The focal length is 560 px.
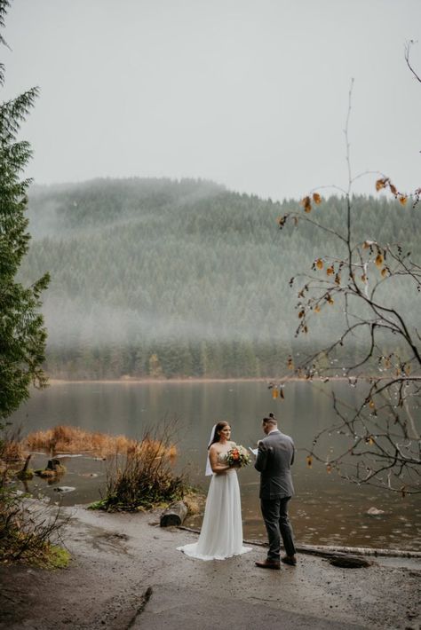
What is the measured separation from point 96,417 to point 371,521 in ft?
118

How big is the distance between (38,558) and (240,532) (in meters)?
3.41

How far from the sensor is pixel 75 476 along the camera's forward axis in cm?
2130

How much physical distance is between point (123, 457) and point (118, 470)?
1275 centimetres

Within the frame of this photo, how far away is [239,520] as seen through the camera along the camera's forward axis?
9656mm

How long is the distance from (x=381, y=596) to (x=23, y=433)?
3070 cm

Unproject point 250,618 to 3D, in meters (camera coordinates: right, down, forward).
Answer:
(0.45, 3.42, 6.33)

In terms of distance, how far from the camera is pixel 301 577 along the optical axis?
8055mm

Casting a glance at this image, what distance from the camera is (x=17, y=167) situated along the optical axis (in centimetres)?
1163

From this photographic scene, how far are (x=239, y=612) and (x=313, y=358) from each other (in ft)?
12.6

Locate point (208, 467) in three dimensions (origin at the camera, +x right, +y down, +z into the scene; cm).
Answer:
(-4, 266, 984)

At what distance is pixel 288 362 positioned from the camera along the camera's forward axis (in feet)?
14.4

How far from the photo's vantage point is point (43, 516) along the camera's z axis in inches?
448

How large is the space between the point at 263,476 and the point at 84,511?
6.51m

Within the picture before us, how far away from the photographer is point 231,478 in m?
9.66

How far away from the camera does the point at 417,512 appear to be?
53.9 ft

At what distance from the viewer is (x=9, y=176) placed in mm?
11125

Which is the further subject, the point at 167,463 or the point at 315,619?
the point at 167,463

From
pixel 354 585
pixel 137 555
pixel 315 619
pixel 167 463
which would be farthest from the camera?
pixel 167 463

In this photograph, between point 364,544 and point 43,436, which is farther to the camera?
point 43,436

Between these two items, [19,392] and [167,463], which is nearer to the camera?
[19,392]

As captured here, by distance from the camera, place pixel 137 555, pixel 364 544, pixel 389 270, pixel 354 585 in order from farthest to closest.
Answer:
pixel 364 544 → pixel 137 555 → pixel 354 585 → pixel 389 270

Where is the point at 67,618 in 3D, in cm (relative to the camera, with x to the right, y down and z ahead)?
(-159, 338, 627)
